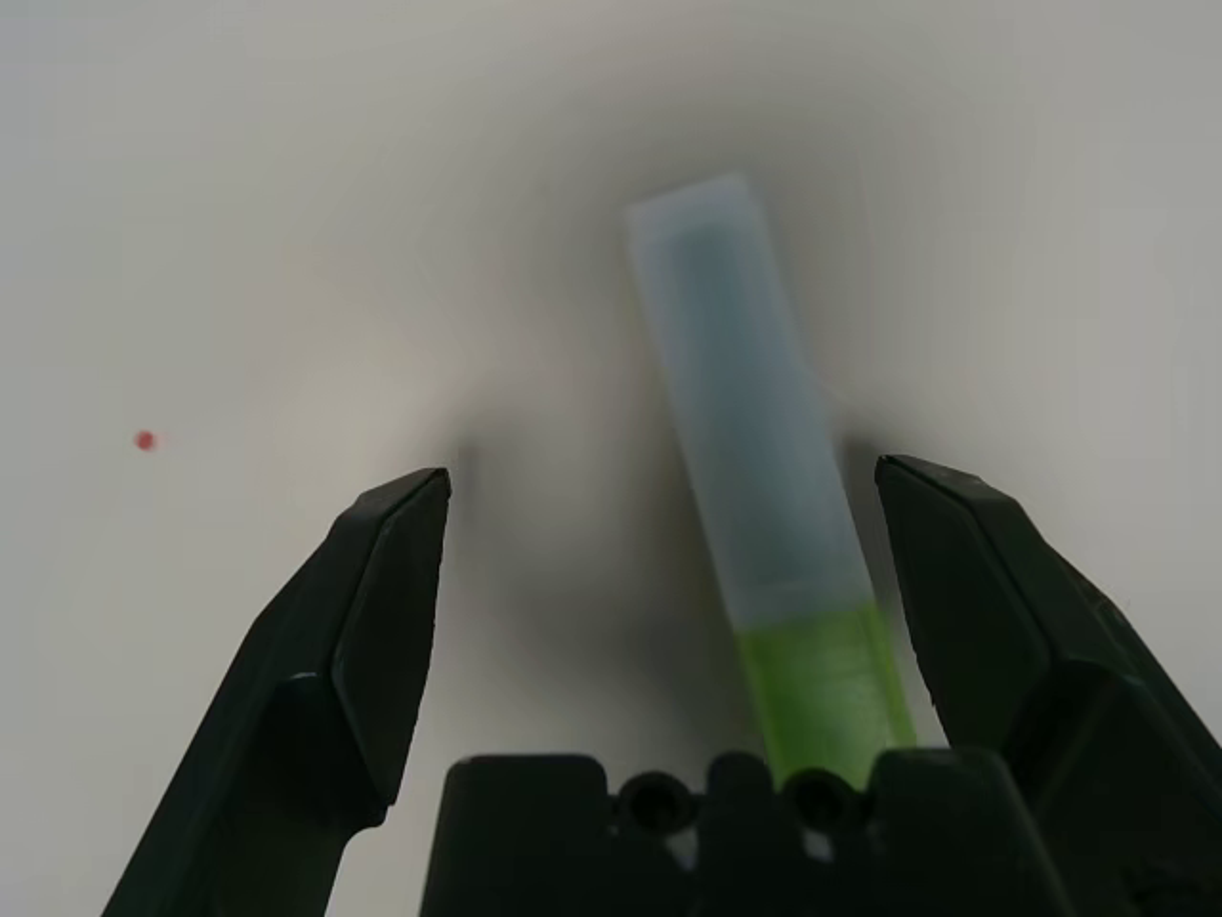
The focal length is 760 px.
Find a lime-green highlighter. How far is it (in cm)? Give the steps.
Location: (764, 528)
Endpoints: (696, 508), (838, 468)
Size in pixels = √((838 − 696)² + (508 − 468)²) = 148 px
Actual size ≈ 2.6 cm
Depth = focal length × actual size / size in pixels = 760 × 2.6 / 148 = 13.4 cm
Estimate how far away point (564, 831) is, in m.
0.06
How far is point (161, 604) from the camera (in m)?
0.15
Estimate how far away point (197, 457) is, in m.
0.15
